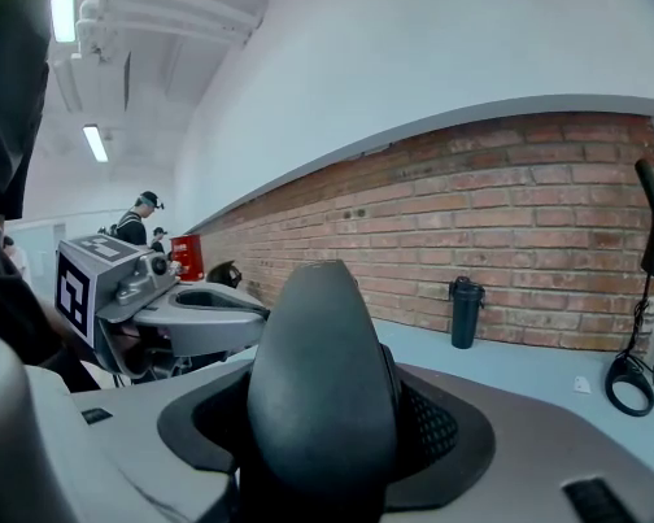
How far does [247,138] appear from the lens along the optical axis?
102.4 centimetres

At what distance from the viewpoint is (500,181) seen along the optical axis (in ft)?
1.391

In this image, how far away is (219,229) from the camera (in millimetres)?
1920

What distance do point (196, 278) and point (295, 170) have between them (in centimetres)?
176.2

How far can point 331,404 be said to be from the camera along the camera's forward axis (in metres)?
0.068

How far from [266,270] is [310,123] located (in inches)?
37.91

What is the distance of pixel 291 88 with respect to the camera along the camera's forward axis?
716 mm

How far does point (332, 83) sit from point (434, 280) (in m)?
0.797

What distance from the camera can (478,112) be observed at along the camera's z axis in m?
0.353

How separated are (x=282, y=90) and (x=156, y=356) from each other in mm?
1110

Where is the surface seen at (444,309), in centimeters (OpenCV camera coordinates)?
(39.5, 16.2, 59.3)

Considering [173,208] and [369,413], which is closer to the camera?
[369,413]

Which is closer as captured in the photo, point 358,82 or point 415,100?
point 415,100

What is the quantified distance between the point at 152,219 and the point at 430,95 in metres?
4.335

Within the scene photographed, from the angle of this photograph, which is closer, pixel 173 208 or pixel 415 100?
pixel 415 100

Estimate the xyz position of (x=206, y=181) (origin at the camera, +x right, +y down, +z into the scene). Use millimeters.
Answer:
(-1141, -764, 1619)

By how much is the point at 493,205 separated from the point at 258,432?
678 mm

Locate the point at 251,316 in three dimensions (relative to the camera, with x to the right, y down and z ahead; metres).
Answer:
(-0.060, 0.043, 0.146)

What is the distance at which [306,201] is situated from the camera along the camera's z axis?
0.963 metres

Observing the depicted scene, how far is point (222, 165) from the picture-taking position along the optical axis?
4.339ft

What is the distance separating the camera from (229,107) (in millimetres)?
1166

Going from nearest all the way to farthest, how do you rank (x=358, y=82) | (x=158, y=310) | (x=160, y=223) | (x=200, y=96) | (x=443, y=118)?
(x=158, y=310) < (x=443, y=118) < (x=358, y=82) < (x=200, y=96) < (x=160, y=223)

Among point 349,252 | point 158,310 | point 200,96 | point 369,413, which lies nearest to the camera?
point 369,413
